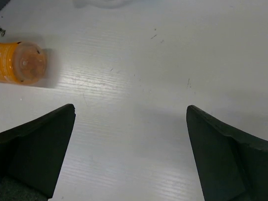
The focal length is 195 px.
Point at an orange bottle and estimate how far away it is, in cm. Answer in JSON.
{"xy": [6, 62], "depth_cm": 24.6}
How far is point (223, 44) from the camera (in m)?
0.281
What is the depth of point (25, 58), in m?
0.268
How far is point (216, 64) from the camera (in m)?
0.280
